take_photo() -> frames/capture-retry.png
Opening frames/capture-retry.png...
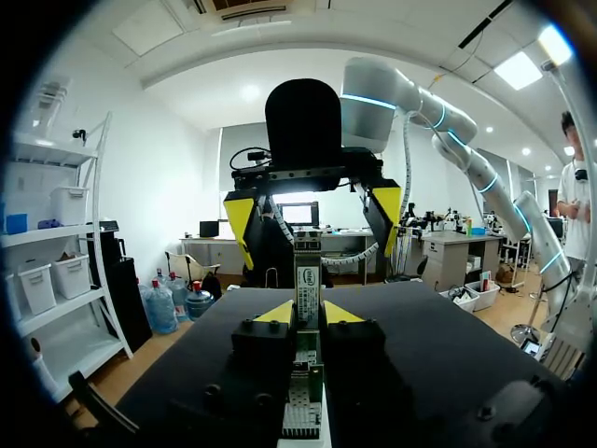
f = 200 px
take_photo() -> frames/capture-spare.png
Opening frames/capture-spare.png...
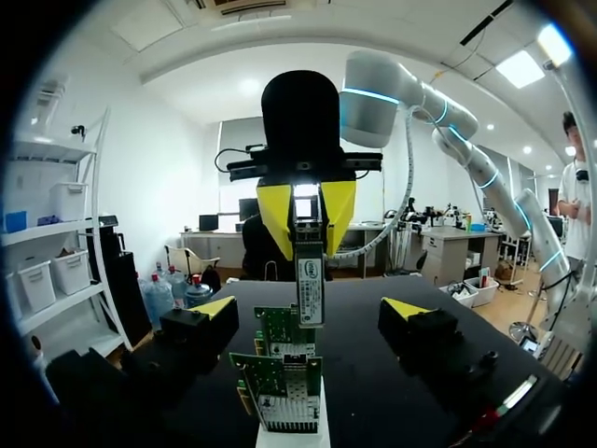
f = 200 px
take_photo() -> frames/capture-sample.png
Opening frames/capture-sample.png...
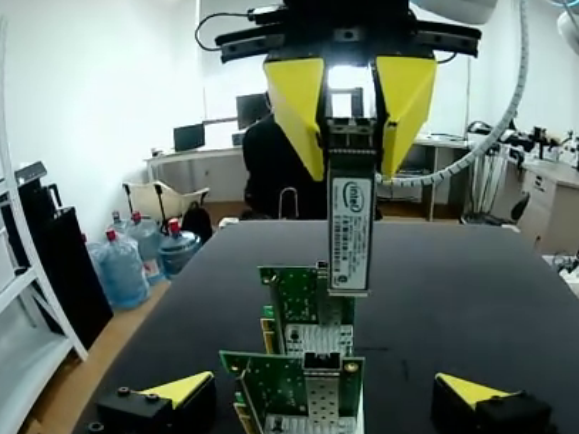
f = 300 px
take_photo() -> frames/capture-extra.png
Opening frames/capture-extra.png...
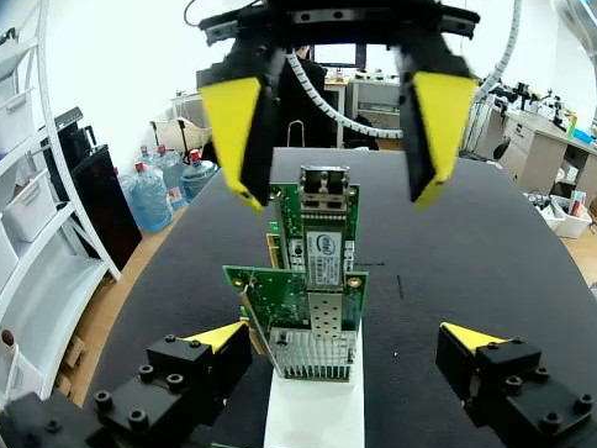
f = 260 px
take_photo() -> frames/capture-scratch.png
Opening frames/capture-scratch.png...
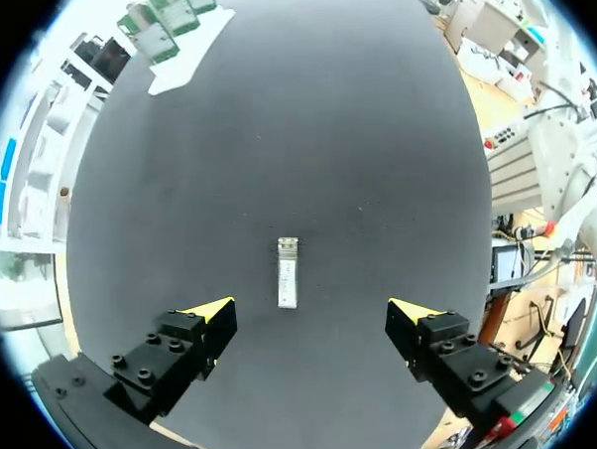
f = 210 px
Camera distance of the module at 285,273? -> 0.16 metres
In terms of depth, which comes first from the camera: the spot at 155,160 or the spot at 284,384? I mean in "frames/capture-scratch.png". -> The spot at 284,384
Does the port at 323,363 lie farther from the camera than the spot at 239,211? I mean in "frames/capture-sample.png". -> Nope
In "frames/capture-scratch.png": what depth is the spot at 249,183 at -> 0.18 metres
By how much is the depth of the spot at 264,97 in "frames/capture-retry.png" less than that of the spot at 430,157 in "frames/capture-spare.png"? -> 0.62 metres
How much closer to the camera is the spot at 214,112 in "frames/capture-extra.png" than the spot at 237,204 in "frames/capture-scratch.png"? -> 0.08 metres
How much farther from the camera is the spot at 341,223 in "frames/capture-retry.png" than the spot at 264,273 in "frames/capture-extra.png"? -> 2.87 metres
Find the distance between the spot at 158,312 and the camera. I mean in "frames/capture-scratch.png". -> 0.17 metres
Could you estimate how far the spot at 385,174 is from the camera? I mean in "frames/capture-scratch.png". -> 0.16 metres
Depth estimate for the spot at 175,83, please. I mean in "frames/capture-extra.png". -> 2.30 metres
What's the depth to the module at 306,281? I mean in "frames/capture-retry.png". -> 0.10 metres
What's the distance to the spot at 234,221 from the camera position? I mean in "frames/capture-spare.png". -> 3.05 metres
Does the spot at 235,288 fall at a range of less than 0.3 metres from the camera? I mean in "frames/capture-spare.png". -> Nope
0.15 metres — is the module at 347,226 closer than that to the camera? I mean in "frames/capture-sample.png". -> Yep
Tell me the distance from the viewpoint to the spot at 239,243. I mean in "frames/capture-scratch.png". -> 0.17 metres
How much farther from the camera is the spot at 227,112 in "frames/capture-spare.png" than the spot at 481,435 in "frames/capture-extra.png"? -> 2.41 metres
